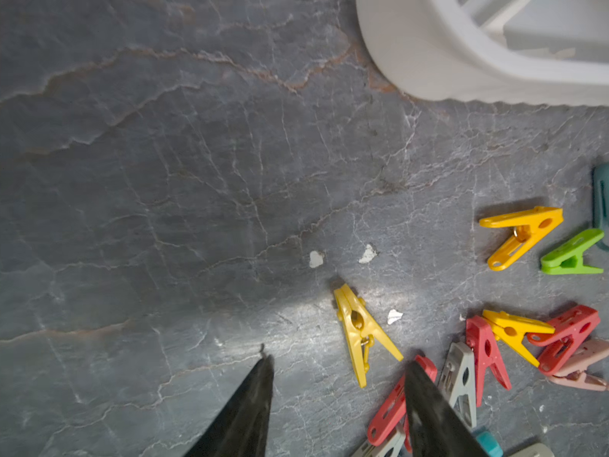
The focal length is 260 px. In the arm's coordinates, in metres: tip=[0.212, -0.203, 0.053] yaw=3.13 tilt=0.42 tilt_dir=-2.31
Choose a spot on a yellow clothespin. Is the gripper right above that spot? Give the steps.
Yellow clothespin: pixel (360, 332)
Spot straight below the gripper: (311, 311)
Offset right in the image ≈ 0.023 m
Offset up in the image ≈ -0.008 m
Image right, in the arm's axes = (cos(yaw), sin(yaw)) = (cos(3.13), sin(3.13)) = (-1.000, 0.012)
Image up, in the arm's axes = (-sin(yaw), cos(yaw)) = (-0.012, -1.000)
Move = offset right × image right + offset up × image up = 0.023 × (-1.000, 0.012) + (-0.008) × (-0.012, -1.000) = (-0.023, 0.008) m
Goal = tip + move = (0.212, -0.203) + (-0.023, 0.008) = (0.189, -0.195) m
Length of the move = √((-0.023)² + 0.008²) = 0.024 m
Lined up (within 0.02 m)? 0.024 ≥ 0.02, so no
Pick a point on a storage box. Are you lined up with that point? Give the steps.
Storage box: pixel (439, 67)
Spot straight below the gripper: (311, 311)
Offset right in the image ≈ 0.040 m
Offset up in the image ≈ 0.104 m
Image right, in the arm's axes = (cos(yaw), sin(yaw)) = (cos(3.13), sin(3.13)) = (-1.000, 0.012)
Image up, in the arm's axes = (-sin(yaw), cos(yaw)) = (-0.012, -1.000)
Move = offset right × image right + offset up × image up = 0.040 × (-1.000, 0.012) + 0.104 × (-0.012, -1.000) = (-0.041, -0.104) m
Goal = tip + move = (0.212, -0.203) + (-0.041, -0.104) = (0.171, -0.307) m
Length of the move = √((-0.041)² + (-0.104)²) = 0.112 m
Lined up (within 0.02 m)? 0.112 ≥ 0.02, so no
